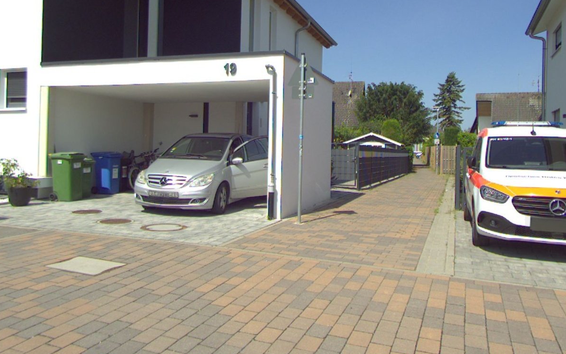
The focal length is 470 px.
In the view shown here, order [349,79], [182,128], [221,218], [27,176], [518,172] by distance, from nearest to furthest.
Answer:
1. [518,172]
2. [221,218]
3. [27,176]
4. [182,128]
5. [349,79]

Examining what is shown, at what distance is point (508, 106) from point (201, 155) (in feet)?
162

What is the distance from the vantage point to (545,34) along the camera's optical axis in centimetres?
1660

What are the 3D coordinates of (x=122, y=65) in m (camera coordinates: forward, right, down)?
(9.77, -3.45, -2.27)

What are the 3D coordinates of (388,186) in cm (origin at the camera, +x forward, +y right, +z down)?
(1697, 375, 31)

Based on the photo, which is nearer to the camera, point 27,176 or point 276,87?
point 276,87

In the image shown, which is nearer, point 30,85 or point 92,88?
point 30,85

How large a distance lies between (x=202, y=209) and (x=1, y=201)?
4.41 metres

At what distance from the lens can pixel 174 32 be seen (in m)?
14.1

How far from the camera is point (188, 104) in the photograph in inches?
555

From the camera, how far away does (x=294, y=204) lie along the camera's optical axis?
857 cm

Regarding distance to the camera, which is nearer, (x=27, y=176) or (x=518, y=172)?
(x=518, y=172)

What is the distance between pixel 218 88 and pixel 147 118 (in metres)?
4.39

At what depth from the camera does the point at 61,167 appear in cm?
1039

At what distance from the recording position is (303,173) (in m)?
10.6

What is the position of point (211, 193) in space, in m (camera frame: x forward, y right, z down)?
(8.92, -1.36, 0.30)

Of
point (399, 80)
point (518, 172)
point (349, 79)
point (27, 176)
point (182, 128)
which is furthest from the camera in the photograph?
point (349, 79)

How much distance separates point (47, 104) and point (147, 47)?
2968 millimetres

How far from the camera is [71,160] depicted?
10503 mm

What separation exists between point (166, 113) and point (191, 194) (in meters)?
6.53

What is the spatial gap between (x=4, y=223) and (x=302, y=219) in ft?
16.4

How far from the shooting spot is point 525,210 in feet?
20.0

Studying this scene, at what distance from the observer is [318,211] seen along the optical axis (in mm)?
9637
